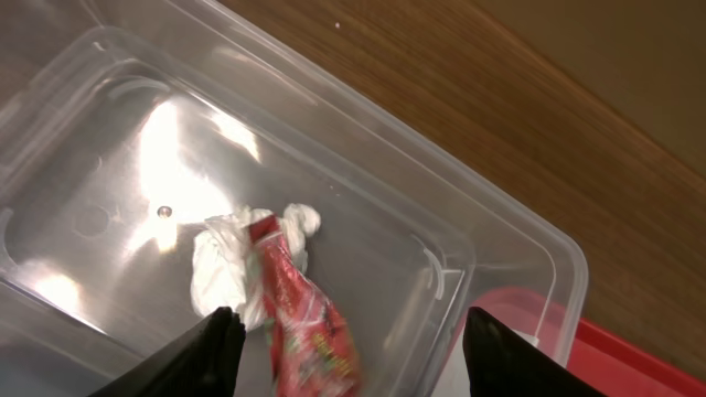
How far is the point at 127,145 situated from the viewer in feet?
0.785

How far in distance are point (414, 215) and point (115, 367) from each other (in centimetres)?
21.6

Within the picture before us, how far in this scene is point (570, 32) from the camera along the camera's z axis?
299mm

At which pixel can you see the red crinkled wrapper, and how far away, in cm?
(303, 324), 19.5 cm

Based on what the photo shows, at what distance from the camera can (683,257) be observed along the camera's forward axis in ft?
1.060

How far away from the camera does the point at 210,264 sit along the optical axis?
0.707 ft

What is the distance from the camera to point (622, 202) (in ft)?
1.049

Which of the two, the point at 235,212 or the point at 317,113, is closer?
the point at 317,113

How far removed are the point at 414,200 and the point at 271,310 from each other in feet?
0.393

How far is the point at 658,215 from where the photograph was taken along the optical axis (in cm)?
32.6

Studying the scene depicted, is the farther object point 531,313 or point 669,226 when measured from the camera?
point 669,226

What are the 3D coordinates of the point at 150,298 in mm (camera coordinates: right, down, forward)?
(-129, 62, 225)

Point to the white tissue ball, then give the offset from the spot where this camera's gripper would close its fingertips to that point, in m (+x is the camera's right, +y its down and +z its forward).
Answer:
(226, 270), offset (-0.074, 0.008, 0.115)

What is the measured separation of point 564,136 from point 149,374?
353 millimetres

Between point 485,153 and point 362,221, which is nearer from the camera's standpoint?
point 362,221

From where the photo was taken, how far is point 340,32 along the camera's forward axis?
29.1 centimetres

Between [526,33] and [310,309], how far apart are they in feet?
1.014

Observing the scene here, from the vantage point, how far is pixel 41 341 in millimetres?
209

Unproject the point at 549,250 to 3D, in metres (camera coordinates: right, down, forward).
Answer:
(0.098, 0.026, 0.178)
